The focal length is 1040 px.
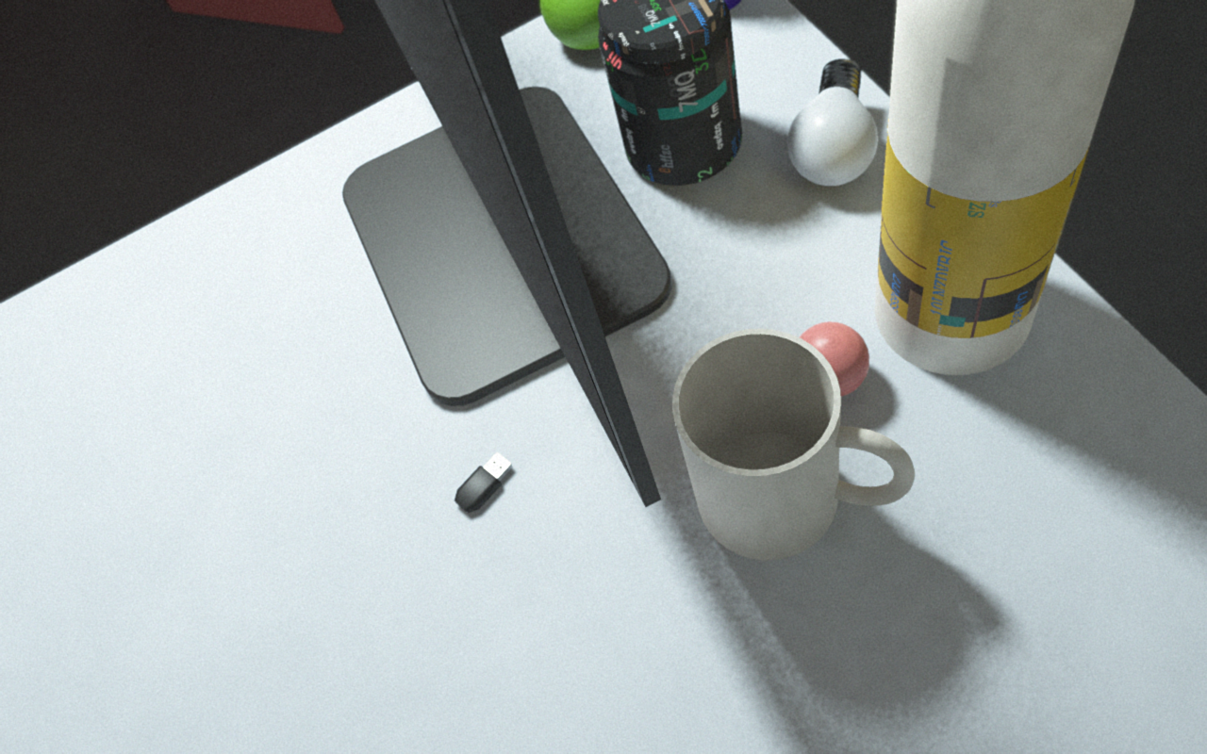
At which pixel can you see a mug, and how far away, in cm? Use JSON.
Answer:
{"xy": [769, 425], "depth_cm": 57.9}

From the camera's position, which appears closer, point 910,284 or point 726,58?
point 910,284

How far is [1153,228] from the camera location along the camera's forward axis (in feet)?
4.248

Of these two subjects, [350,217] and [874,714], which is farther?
[350,217]

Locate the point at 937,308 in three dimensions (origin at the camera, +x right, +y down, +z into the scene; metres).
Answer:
(0.172, -0.035, 0.537)

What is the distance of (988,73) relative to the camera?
1.293ft

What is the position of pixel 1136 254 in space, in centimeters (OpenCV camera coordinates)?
(65.6, -15.1, 128.2)

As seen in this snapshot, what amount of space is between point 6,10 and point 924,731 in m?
2.133

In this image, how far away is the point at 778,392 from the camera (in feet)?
1.782

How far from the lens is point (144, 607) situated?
60.9 centimetres

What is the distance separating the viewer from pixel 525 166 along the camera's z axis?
0.271 m

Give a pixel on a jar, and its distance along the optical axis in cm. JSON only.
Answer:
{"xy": [672, 86], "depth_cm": 60.7}

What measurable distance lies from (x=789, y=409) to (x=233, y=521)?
1.105 feet

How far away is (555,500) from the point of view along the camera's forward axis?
0.595 m

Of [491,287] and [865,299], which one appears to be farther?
[491,287]

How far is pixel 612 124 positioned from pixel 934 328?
286 mm

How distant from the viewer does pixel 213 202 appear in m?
0.763

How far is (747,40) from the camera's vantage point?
0.745m

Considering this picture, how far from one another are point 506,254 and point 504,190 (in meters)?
0.334
